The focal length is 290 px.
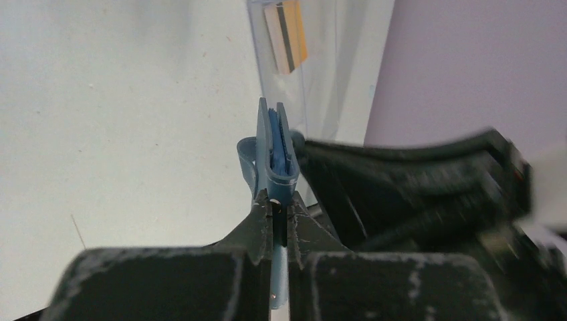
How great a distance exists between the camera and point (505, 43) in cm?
65.1

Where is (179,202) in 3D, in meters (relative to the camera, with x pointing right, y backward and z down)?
(-0.112, -0.303, 0.044)

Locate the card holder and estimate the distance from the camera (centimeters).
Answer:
(277,144), 13.4 centimeters

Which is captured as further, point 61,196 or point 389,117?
point 389,117

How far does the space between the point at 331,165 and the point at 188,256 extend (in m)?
0.154

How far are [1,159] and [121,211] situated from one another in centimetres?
9.2

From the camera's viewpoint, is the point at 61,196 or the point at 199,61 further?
the point at 199,61

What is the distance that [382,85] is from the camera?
800 millimetres

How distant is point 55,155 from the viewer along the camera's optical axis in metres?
0.199

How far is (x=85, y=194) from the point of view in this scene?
22.2 cm

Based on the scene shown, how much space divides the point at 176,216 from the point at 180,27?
0.608 ft

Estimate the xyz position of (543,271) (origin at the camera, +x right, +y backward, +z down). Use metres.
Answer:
(0.131, -0.145, 0.056)

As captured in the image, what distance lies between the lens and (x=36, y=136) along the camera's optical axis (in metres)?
0.187

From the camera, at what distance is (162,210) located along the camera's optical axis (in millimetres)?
287

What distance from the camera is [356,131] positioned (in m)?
0.720

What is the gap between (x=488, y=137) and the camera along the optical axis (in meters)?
0.150

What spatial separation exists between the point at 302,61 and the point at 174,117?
0.207 meters

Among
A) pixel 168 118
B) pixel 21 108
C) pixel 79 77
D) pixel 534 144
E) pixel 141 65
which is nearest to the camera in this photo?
pixel 21 108
